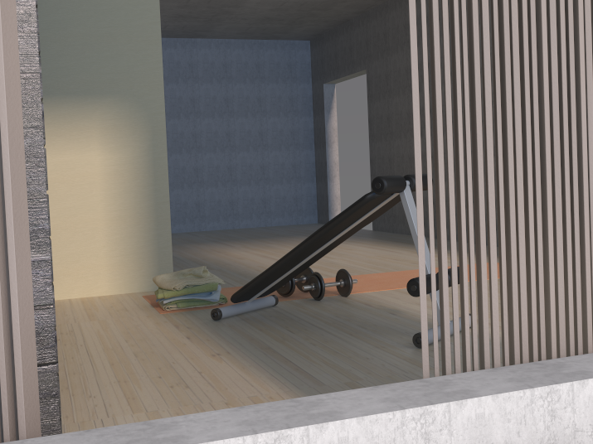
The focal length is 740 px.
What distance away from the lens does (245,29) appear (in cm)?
995

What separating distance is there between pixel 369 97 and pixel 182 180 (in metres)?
2.98

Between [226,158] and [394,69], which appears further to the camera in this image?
[226,158]

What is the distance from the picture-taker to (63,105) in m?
4.87

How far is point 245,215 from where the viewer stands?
10.8 meters

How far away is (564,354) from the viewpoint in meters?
1.99

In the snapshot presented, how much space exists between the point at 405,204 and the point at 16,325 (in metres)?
2.21

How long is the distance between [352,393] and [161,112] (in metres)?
3.73

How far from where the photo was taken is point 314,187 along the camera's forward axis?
440 inches

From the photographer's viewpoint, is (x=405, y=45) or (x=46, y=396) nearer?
(x=46, y=396)

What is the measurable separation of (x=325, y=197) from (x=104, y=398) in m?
8.34

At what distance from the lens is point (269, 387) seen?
8.89 ft

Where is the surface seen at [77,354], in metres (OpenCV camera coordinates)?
(-0.99, 0.60, 3.33)

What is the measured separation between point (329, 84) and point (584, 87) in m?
8.87

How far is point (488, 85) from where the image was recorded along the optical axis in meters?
1.87

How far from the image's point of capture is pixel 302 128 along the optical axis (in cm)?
1106

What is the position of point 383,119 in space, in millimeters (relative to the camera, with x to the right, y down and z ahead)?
(1061, -1250, 8953)

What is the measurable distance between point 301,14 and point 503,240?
25.4 ft

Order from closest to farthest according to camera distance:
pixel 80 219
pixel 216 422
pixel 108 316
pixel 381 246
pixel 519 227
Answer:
pixel 216 422 → pixel 519 227 → pixel 108 316 → pixel 80 219 → pixel 381 246

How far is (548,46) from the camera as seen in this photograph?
1.97 metres

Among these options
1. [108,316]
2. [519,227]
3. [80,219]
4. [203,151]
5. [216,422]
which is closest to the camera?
[216,422]

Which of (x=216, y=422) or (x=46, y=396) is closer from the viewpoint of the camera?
(x=216, y=422)

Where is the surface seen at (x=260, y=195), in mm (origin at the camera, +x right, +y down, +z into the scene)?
(-541, -401, 10877)
